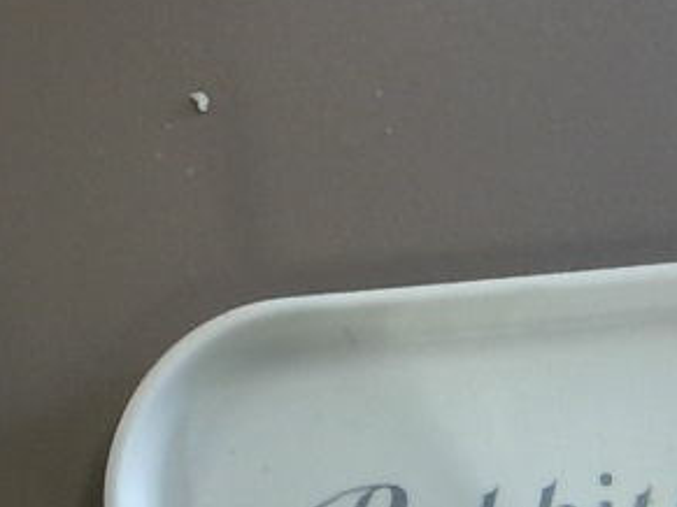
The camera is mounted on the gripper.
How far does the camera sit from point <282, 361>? It's roughly 22.4 centimetres from the lens.
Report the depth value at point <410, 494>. 22.6 centimetres.
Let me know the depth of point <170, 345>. Roughly 22.4 centimetres.
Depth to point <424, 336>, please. It's 23.1 centimetres away.
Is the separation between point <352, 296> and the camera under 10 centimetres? No
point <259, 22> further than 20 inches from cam No
